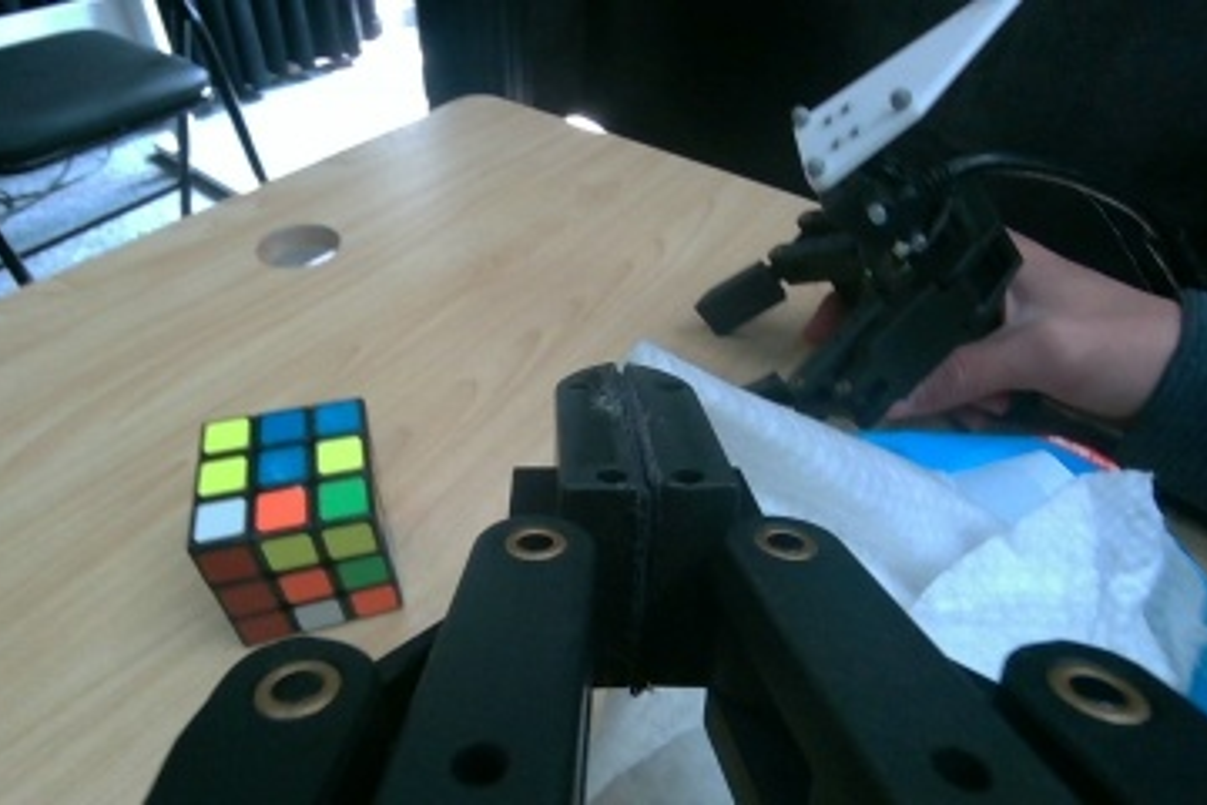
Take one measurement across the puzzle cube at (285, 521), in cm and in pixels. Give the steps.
Actual span ~ 5.4 cm
Edge pixels: (190, 540), (375, 505)
Span in pixels = sqrt((375 - 190)**2 + (540 - 505)**2) = 188 px
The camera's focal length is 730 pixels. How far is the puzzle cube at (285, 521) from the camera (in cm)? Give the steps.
Distance from the camera = focal length * actual span / span in pixels = 730 * 5.4 / 188 = 21.0 cm
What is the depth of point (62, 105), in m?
1.008
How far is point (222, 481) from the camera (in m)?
0.232
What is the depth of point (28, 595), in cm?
26.6
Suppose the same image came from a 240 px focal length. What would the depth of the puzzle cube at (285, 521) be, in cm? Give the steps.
Distance from the camera = focal length * actual span / span in pixels = 240 * 5.4 / 188 = 6.9 cm
